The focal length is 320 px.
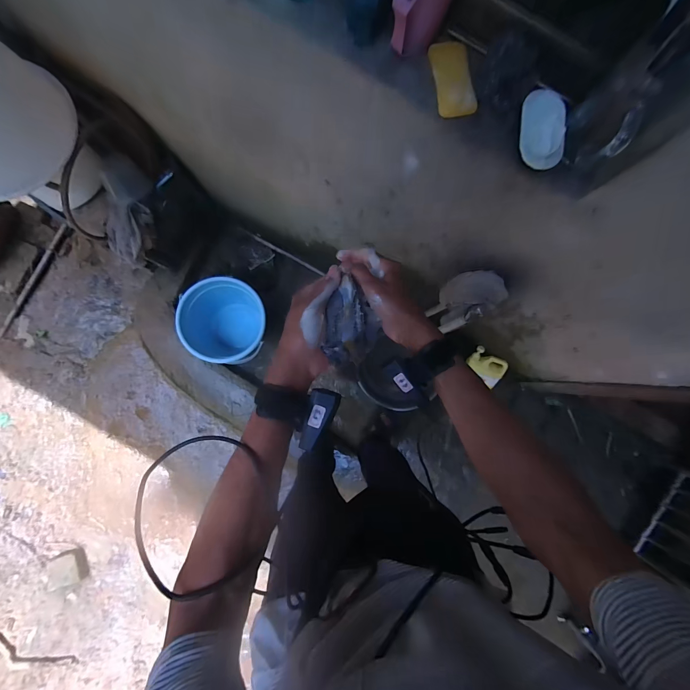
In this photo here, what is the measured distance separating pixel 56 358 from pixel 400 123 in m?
1.686

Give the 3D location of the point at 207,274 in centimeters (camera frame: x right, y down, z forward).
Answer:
(-62.2, -31.9, 145.7)

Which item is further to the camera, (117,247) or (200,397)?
(200,397)

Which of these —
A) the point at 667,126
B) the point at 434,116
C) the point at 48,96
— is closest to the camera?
the point at 667,126

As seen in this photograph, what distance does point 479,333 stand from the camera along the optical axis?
1254mm

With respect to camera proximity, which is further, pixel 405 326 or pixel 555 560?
pixel 405 326

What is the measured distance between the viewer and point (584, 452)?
1.400 m

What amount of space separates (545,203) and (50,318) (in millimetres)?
1914

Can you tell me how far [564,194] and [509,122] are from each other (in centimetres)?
13.1

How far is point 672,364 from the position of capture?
2.387 ft

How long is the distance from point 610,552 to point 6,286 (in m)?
2.809

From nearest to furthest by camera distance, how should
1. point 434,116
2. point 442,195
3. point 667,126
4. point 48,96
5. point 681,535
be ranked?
point 667,126 < point 434,116 < point 442,195 < point 48,96 < point 681,535

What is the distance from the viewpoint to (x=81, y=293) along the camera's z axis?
1512mm

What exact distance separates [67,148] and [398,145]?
0.861 m

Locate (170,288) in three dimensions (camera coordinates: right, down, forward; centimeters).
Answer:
(-74.4, -24.1, 137.3)

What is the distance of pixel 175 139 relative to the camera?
40.32 inches

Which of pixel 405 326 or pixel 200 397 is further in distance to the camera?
pixel 200 397

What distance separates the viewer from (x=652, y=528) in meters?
1.297

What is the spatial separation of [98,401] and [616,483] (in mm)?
2219

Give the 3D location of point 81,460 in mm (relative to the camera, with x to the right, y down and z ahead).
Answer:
(-1142, 501, 1397)

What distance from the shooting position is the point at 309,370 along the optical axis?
1.263ft

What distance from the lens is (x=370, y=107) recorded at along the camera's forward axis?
516mm

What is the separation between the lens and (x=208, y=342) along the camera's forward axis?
1281 mm
